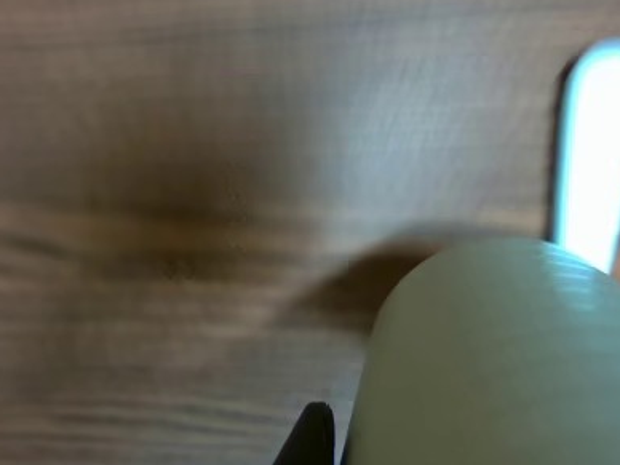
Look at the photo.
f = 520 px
From where this photo was taken, how far away is the spot at pixel 222,181 in millimeters? Roughly is fine. -> 135
How far does the spot at pixel 120,344 lie from the point of view of this shot in millimeters? Roughly is fine. -> 138
Estimate the camera's range to the spot at pixel 349,88. (Unit: millimeters) Roughly is fine. -> 135
Camera-to-spot at pixel 162,136 range in millimeters? Roughly is fine. -> 134
Tell me how far into the scene the spot at pixel 548,251 sits, measured from the camera. (Unit: millimeters) Roughly is fine. -> 131
Along the viewing direction, how far away is the spot at pixel 10,195 in millimeters? Roughly is fine. -> 133
